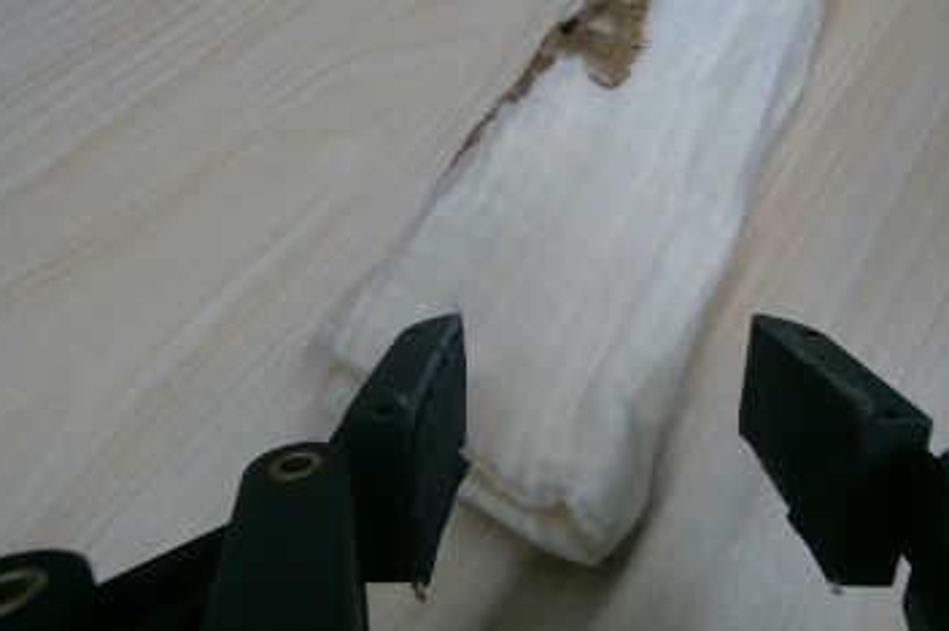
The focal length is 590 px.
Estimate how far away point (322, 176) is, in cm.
15.3
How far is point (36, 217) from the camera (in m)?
0.142
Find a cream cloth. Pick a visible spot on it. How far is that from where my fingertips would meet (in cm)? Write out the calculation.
Where the fingertips would meet: at (605, 362), depth ≈ 11.4 cm
Cream cloth: at (572, 235), depth ≈ 12.1 cm
Ahead = object depth - fingertip depth = 12.1 - 11.4 = 0.7 cm
Right of the fingertips ≈ -0.6 cm
Down from the fingertips ≈ -2.6 cm
Total distance = sqrt(ahead^2 + right^2 + down^2) = sqrt(0.7^2 + (-0.6)^2 + (-2.6)^2) = 2.8 cm
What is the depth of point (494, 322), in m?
0.112
